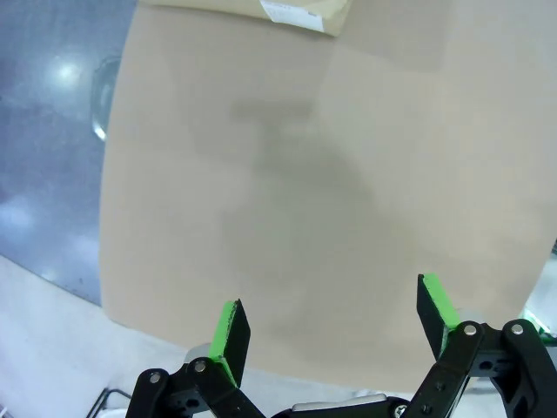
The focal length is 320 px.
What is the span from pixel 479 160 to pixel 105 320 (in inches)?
74.00

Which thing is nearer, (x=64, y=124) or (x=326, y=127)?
(x=326, y=127)

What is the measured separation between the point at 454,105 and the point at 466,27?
95 millimetres

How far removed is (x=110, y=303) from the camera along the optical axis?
39.8cm

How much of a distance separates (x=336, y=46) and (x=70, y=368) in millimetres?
2514

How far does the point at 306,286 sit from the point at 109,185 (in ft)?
0.87

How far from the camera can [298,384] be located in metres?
1.57

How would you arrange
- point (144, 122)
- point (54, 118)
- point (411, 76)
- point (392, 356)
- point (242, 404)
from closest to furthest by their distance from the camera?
point (242, 404) < point (411, 76) < point (144, 122) < point (392, 356) < point (54, 118)

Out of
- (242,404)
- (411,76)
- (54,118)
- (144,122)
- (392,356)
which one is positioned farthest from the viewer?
(54,118)

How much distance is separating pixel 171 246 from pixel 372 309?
0.26 metres

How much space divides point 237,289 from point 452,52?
36.7 cm

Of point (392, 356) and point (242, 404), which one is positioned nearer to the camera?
point (242, 404)

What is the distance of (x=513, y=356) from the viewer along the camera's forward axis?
0.235 ft

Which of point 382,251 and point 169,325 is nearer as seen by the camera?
point 382,251

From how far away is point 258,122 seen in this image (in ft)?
1.02

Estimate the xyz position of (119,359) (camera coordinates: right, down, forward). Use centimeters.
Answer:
(-99.0, 89.9, 164.2)

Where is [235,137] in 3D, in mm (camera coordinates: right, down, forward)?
(-45, -79, 317)

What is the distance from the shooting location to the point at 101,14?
3.478 ft

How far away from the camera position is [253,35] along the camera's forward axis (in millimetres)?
284

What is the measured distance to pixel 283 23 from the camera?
0.27 m

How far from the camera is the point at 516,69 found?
265mm

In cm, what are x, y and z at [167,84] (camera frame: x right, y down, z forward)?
(-11.9, -13.8, 30.4)

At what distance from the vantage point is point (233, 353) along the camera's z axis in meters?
0.11
